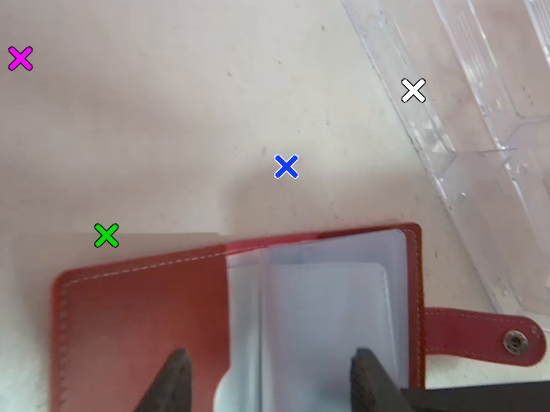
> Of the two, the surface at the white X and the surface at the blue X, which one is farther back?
surface at the white X
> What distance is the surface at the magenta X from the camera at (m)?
0.120
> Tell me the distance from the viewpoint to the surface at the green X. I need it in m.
0.140
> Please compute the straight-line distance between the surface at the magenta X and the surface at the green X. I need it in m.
0.057
